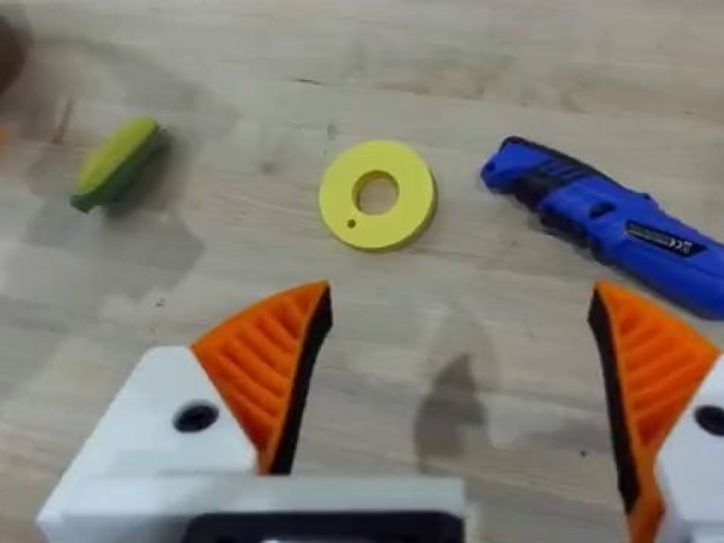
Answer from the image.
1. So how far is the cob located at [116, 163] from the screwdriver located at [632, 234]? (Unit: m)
0.401
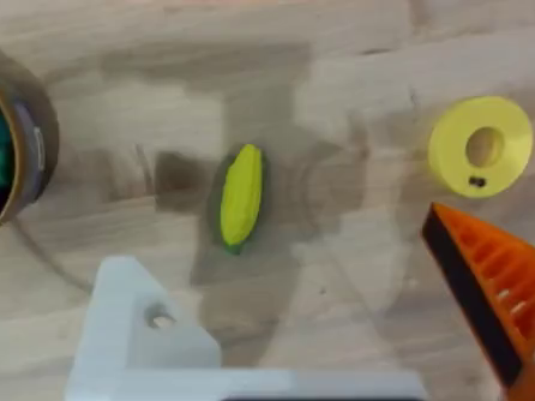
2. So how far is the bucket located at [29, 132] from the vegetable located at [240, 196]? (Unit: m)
0.172
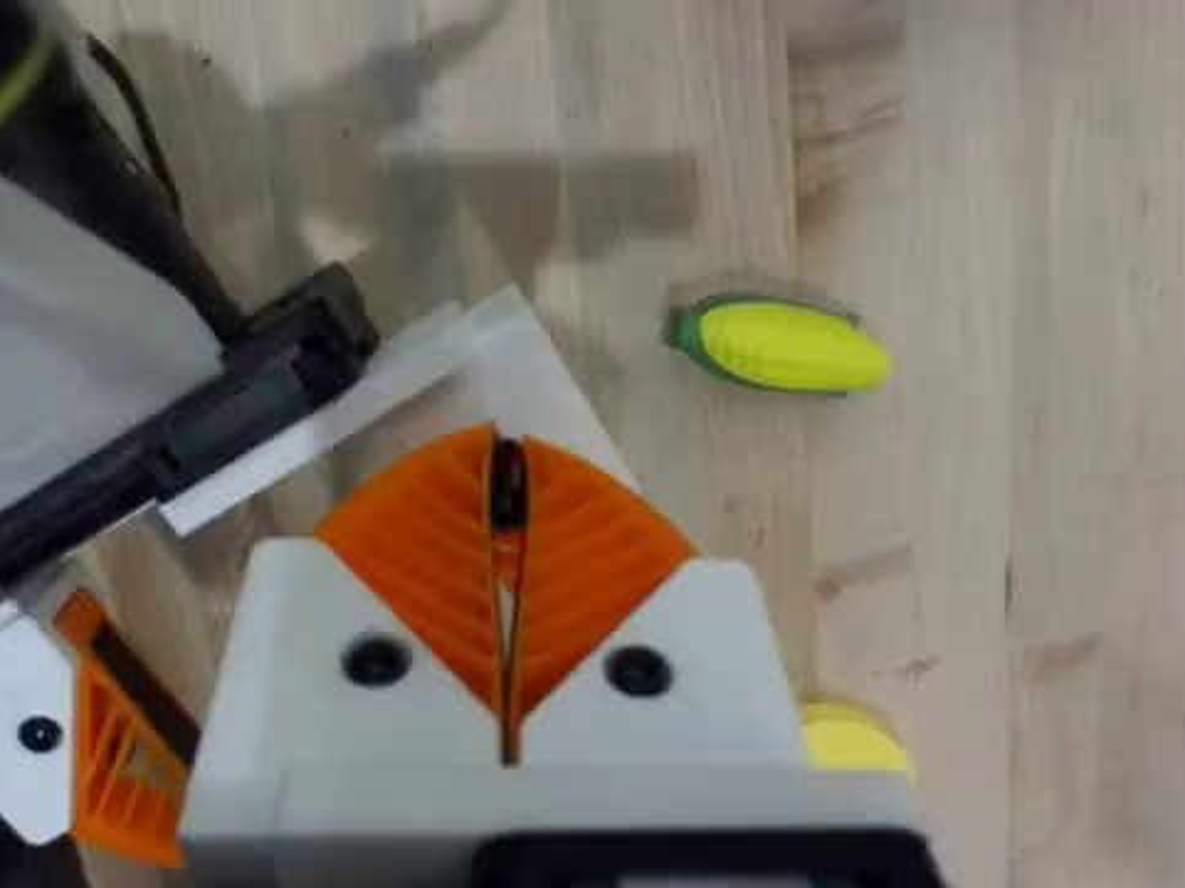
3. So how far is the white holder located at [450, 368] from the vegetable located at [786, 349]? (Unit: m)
0.211
